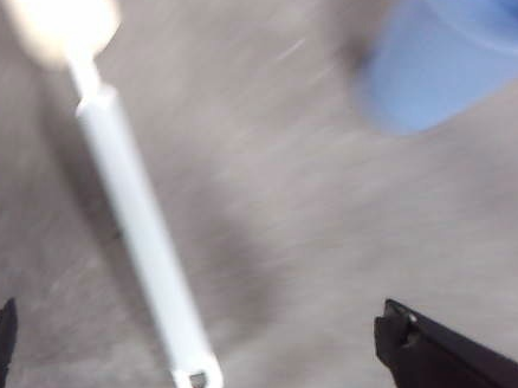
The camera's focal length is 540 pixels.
Depth-wise, along the approach, the cup at 463,28 lies in front of the fingers by 14.9 cm.
Relative to the camera, the brush at 140,211 sits at a depth of 28.5 cm.
Laterally, the cup at 463,28 lies away from the gripper tips by 12.2 cm right.
The lateral correction needed for the brush at 140,211 is to the left.
From the hand camera's perspective, the cup at 463,28 is offset from the gripper centerline by 6.3 cm up.
